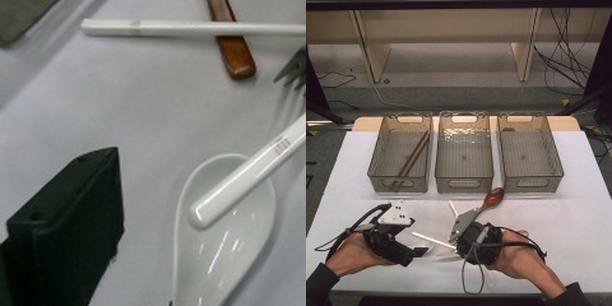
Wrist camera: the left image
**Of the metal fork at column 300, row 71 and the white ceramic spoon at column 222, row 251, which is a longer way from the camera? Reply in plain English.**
My answer is the metal fork.

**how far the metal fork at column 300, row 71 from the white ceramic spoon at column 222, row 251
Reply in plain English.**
roughly 4.3 inches

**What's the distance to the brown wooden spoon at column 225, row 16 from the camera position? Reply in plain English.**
The brown wooden spoon at column 225, row 16 sits about 8.3 inches away.

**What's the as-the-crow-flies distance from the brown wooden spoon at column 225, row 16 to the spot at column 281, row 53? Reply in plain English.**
Close to 1.6 inches.

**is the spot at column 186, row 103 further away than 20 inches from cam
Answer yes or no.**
No

